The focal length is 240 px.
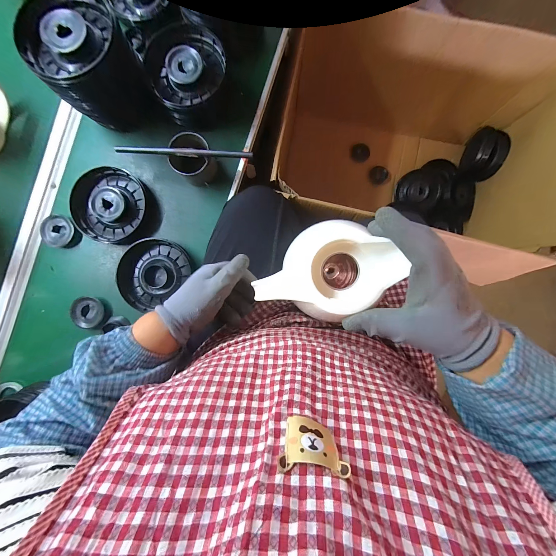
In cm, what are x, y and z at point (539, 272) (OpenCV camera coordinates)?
(142.0, -3.0, 128.9)

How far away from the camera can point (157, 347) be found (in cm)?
27.4

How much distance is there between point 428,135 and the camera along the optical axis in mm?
830

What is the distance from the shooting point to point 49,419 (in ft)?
0.747

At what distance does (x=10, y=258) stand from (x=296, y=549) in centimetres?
62.4

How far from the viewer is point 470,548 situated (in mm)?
127

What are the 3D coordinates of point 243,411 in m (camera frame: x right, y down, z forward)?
(-0.029, 0.111, 0.196)

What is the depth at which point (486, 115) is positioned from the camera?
2.343ft

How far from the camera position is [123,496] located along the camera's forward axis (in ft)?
0.483

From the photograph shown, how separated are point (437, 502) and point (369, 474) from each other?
0.038 m

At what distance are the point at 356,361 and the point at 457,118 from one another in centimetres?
92.4

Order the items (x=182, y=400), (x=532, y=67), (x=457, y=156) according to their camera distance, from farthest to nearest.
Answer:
1. (x=457, y=156)
2. (x=532, y=67)
3. (x=182, y=400)

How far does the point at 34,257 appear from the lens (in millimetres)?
460

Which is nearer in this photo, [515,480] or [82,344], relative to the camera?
[515,480]

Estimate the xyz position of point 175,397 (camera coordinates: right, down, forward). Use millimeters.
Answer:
(-88, 102, 203)

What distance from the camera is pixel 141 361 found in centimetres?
26.8

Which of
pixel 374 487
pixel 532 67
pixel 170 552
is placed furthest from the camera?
pixel 532 67

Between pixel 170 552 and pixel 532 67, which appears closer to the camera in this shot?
pixel 170 552

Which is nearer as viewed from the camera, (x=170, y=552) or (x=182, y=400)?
(x=170, y=552)

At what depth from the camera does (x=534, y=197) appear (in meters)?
0.619

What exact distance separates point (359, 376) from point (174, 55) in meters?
0.545

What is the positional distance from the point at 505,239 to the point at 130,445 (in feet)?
3.158

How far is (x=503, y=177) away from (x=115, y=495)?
1.066 m
